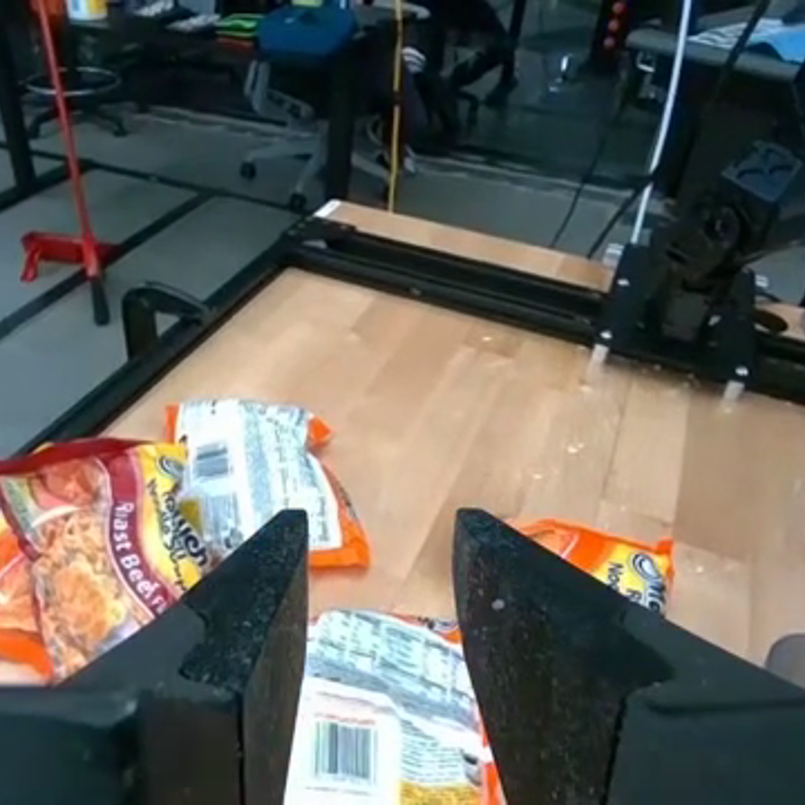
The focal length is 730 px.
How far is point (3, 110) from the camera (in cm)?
262.4
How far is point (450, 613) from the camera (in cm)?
41.1
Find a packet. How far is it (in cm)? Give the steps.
Position in the image: (112, 546)
Edges: (29, 569), (184, 519)
Apparent span = √((184 − 29)² + (569 − 519)²) = 163 px
Physical span ≈ 8.0 cm
Distance = focal length × physical span / apparent span = 730 × 8.0 / 163 = 35.8 cm
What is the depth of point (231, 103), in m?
3.496
